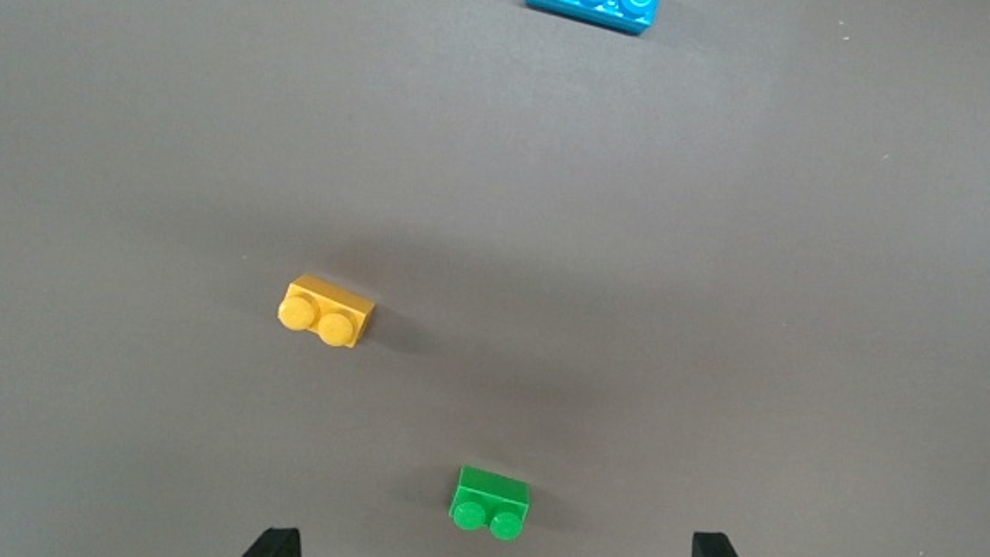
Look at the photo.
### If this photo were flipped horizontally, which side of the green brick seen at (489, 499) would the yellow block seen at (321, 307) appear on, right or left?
Right

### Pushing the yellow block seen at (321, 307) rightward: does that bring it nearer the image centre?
Yes

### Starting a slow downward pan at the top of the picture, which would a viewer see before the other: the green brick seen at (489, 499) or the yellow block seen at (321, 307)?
The yellow block

